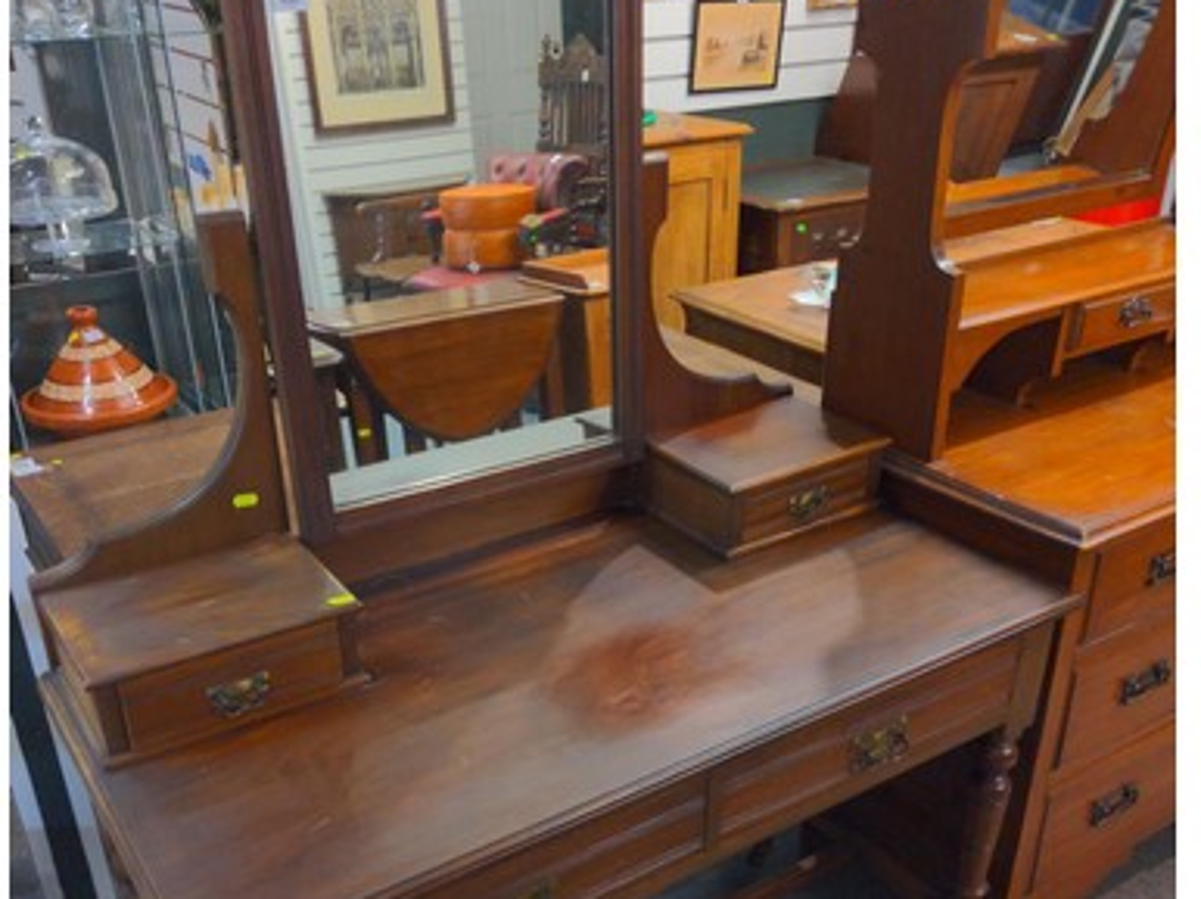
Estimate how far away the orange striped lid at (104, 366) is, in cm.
190.5
